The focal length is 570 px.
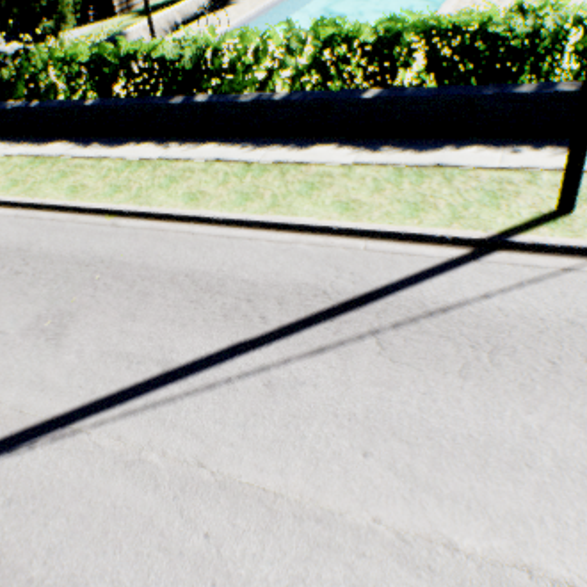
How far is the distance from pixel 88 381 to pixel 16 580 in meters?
2.38

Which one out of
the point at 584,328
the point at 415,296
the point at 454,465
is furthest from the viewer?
the point at 415,296

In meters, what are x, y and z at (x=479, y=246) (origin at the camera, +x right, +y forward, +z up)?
(2.31, 7.84, 0.58)

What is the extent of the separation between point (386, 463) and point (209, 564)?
5.80 ft

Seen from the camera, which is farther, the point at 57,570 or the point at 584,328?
the point at 584,328

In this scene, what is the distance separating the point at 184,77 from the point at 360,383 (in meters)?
9.27

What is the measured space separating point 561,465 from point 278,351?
285 cm

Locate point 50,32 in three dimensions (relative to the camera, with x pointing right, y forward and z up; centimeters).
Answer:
(-629, 1431, 670)

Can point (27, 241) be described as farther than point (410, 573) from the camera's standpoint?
Yes

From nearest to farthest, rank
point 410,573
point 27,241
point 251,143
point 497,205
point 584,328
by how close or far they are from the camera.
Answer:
point 410,573 → point 584,328 → point 497,205 → point 27,241 → point 251,143

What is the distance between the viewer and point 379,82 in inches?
442

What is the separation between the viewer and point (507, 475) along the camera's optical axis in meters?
4.92

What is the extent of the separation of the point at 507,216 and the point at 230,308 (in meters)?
3.90

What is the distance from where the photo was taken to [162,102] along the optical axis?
40.2 ft

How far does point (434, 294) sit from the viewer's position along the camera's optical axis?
7.07 m

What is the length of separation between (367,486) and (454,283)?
3.17 m

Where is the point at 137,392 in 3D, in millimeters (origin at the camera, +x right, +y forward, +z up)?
(-1722, 6023, -1090)

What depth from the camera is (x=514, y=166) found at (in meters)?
9.37

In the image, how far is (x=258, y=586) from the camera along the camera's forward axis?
4.19 metres

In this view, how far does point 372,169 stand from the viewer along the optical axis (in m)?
9.84

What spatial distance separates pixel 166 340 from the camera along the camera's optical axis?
22.1 ft

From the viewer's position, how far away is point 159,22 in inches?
845
